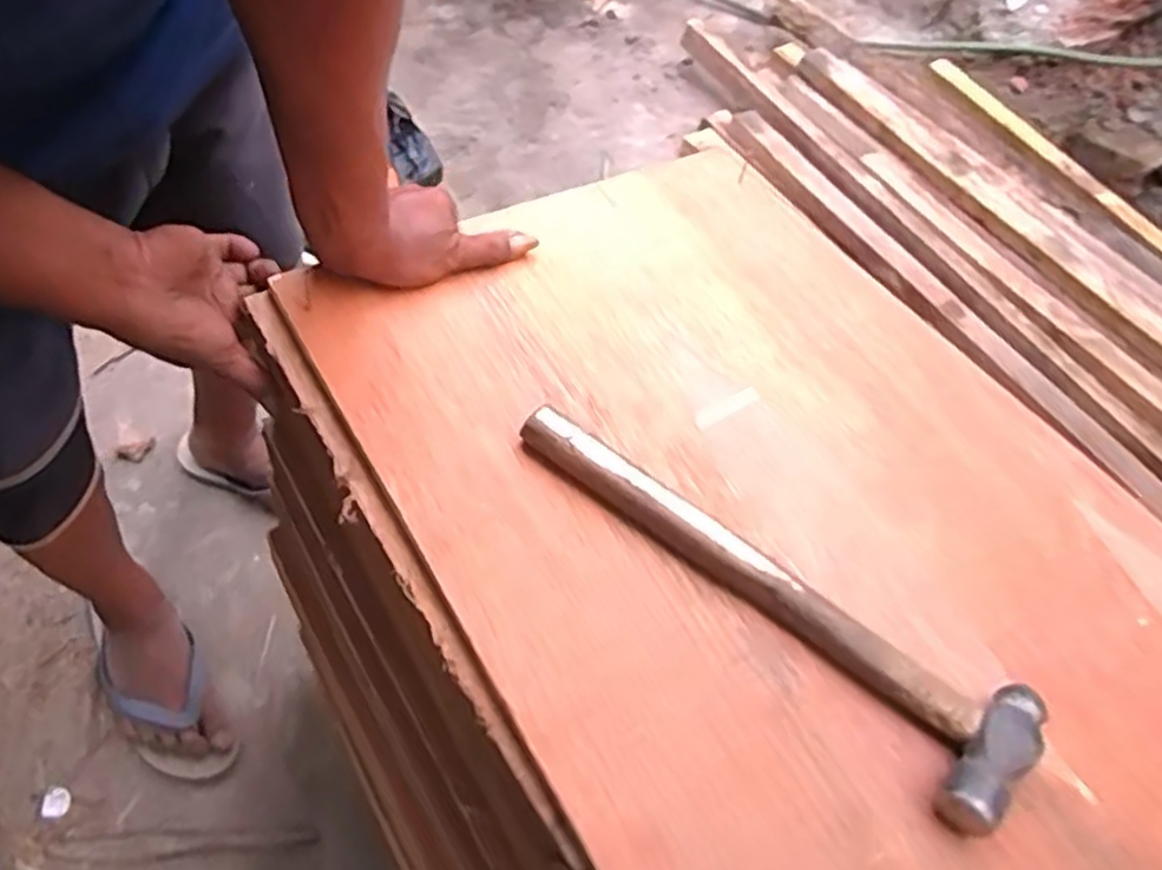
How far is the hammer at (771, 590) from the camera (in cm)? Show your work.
Edges: (543, 405), (1003, 818)
True size across the line of sight ≈ 32.6 cm
Size in the image = √((1003 − 543)² + (818 − 405)²) = 618 px
Focal length ≈ 830 px
Distance from the camera = focal length × true size / size in the image = 830 × 32.6 / 618 = 43.8 cm
